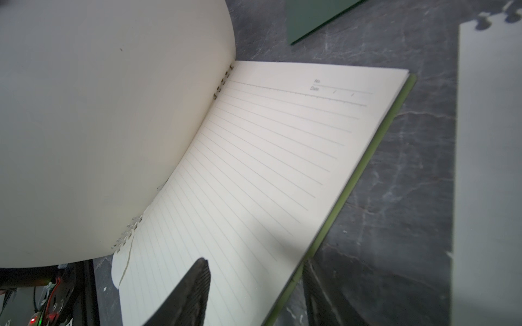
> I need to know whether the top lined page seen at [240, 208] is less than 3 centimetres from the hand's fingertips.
No.
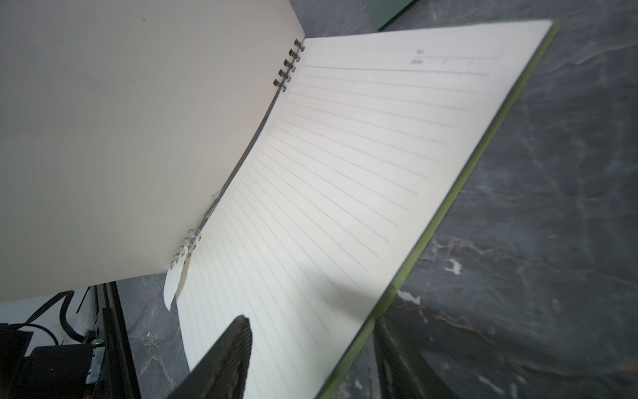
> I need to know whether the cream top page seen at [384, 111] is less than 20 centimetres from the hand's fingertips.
Yes.
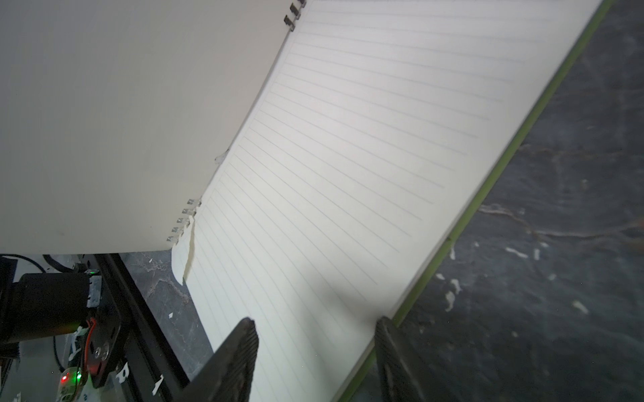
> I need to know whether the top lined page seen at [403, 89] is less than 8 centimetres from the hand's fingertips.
No.
